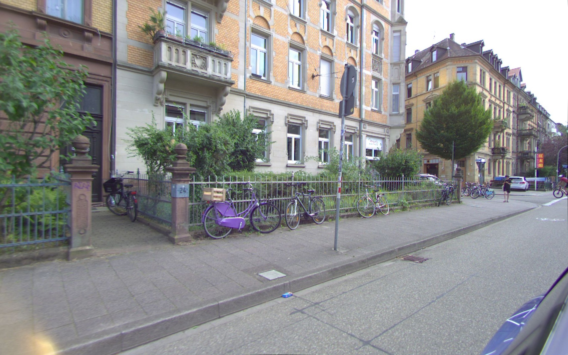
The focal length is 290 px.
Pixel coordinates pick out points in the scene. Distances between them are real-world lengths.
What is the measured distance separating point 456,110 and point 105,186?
23564 millimetres

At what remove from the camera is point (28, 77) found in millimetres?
4684

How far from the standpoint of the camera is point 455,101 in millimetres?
23413

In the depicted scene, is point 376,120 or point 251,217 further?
point 376,120

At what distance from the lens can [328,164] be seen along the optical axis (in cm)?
978

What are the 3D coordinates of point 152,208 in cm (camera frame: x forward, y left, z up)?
(710, 310, -79)

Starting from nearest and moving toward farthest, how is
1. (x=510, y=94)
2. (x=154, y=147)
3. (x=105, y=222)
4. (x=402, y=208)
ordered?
(x=105, y=222) → (x=154, y=147) → (x=402, y=208) → (x=510, y=94)

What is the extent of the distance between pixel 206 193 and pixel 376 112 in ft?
57.7

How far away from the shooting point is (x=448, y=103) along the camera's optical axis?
23601 millimetres

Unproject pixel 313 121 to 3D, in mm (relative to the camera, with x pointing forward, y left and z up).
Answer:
(16821, -1906, 2897)

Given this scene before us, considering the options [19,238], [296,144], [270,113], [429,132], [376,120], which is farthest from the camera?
[429,132]

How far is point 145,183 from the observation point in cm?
746

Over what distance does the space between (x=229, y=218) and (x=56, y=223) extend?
3.04m

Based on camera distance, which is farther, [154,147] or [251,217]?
[154,147]

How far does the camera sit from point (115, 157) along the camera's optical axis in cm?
1024

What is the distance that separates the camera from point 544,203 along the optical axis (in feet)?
55.6

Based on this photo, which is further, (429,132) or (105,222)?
(429,132)

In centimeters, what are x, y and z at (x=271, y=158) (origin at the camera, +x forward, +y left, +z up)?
(1489, 44, 77)

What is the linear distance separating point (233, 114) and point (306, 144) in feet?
16.4

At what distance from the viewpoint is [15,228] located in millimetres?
5287

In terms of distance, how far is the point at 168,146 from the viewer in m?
8.54

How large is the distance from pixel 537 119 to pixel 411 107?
35.5 m

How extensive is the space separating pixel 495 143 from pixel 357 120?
105ft
